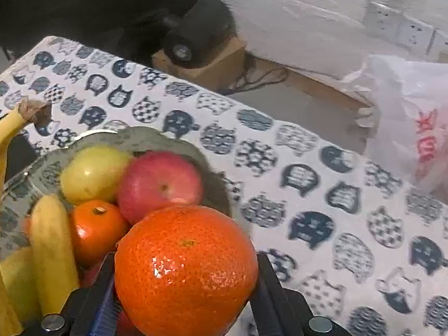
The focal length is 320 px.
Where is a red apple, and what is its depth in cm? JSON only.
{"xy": [160, 185], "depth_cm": 26.2}
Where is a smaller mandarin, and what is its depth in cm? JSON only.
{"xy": [97, 230], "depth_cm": 26.2}
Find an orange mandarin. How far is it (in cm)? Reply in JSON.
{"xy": [185, 275], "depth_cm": 8.8}
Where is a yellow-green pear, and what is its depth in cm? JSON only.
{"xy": [94, 174], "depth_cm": 29.2}
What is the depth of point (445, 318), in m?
0.20
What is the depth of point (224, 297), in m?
0.09
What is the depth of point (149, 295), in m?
0.09
